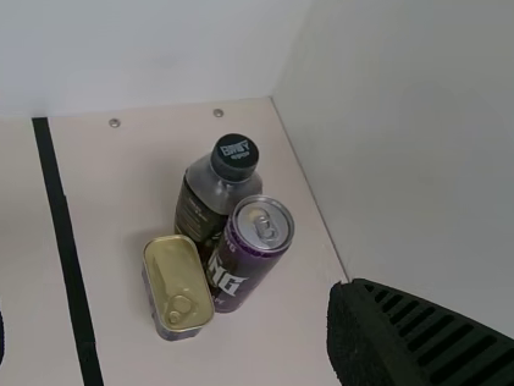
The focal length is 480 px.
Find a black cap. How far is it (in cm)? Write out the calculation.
Position in the image: (236, 153)
Edge pixels: (226, 180), (243, 135)
Size in pixels = √((243 - 226)² + (180 - 135)²) = 48 px
Physical size ≈ 4.2 cm
Distance = focal length · physical size / size in pixels = 480 · 4.2 / 48 = 42.0 cm
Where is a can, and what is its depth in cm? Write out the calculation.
Position in the image: (257, 236)
Edge pixels: (221, 236), (267, 272)
Size in pixels = √((267 - 221)² + (272 - 236)²) = 58 px
Physical size ≈ 5.2 cm
Distance = focal length · physical size / size in pixels = 480 · 5.2 / 58 = 43.0 cm
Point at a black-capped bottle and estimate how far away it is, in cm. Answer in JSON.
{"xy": [221, 177], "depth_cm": 42.0}
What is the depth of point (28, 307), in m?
0.486
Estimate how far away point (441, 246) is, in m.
0.435
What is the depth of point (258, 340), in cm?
52.0
